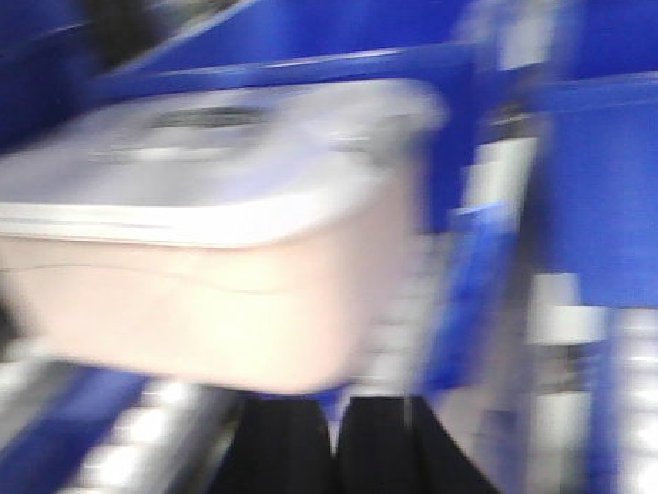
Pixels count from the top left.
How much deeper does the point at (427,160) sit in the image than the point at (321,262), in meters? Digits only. 0.178
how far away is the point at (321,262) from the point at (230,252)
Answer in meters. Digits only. 0.049
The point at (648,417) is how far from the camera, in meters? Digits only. 0.407
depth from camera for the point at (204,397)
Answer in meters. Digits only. 0.459
